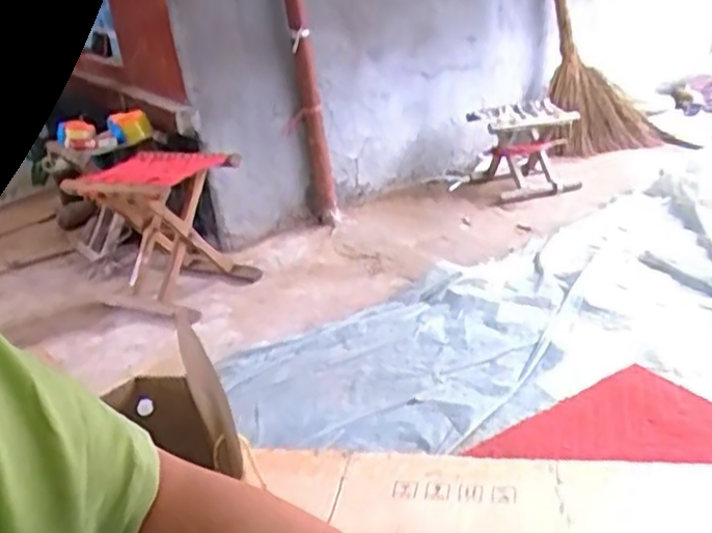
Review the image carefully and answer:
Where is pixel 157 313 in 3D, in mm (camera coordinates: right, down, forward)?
(-480, 114, 1791)

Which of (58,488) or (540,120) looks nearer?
(58,488)

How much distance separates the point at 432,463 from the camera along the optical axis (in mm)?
1117

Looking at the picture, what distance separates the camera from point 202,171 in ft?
6.072

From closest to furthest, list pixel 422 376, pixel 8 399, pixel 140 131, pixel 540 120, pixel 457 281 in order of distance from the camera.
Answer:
pixel 8 399, pixel 422 376, pixel 457 281, pixel 140 131, pixel 540 120

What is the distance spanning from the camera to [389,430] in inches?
48.54

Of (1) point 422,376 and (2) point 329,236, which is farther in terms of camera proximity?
(2) point 329,236

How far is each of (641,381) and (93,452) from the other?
3.594 ft

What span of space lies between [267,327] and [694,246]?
104.9 centimetres

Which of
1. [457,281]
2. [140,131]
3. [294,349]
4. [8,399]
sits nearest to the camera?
[8,399]

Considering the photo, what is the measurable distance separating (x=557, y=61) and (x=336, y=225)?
1027 mm

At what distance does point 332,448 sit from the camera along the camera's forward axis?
1211 millimetres

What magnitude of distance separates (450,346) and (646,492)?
1.562 ft

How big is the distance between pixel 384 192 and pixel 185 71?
724 millimetres

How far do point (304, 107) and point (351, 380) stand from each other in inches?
34.86

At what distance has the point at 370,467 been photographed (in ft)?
3.792

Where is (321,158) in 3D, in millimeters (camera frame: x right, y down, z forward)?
(-97, -303, 2070)

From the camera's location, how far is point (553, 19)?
2.469 metres

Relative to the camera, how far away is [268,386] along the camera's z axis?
1.418 m

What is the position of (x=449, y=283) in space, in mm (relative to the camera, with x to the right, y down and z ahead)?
(211, 38, 1663)

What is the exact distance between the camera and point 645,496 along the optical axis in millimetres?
1056

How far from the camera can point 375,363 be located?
1433 millimetres

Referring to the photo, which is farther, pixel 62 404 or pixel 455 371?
pixel 455 371
